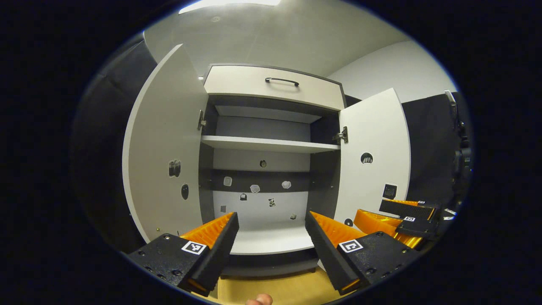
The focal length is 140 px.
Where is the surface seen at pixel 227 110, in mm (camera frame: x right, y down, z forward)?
(-193, -222, 546)

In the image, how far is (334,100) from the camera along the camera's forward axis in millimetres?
429

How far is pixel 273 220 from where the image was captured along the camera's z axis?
639 millimetres

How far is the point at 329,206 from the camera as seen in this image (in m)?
0.458

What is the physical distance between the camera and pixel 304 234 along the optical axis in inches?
20.19

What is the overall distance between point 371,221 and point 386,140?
0.266m

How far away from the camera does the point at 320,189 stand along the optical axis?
1.815 feet

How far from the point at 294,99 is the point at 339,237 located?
43.0 cm

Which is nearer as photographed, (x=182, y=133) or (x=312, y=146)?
(x=182, y=133)

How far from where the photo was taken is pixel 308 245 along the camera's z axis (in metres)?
0.407

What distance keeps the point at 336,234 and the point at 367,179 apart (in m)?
0.293

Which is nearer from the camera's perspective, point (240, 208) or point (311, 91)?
point (311, 91)

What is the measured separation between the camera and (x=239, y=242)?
46.0 cm

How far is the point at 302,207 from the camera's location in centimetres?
67.4

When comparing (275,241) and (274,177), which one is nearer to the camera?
(275,241)

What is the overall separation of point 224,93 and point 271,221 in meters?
0.689

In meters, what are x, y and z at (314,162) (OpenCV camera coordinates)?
(0.214, 0.043, 0.643)

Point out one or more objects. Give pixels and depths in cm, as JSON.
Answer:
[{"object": "dark handle", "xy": [283, 79], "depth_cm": 39.4}, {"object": "white bottom shelf", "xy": [271, 241], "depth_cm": 47.2}, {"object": "shoe cabinet", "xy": [271, 126], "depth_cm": 66.5}]
